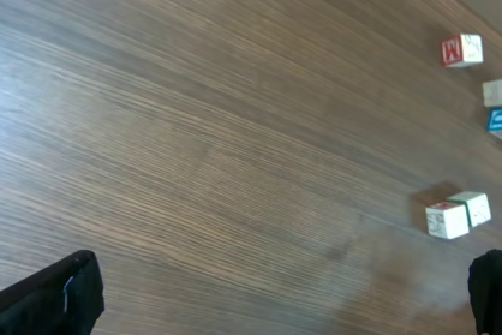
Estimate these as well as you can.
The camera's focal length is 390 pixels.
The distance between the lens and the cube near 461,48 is 42.5 centimetres.
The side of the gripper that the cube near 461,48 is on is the right.
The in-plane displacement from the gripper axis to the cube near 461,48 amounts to 18.5 centimetres to the right and 3.2 centimetres down.
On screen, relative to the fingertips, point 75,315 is lower.
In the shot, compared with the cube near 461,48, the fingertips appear lower.
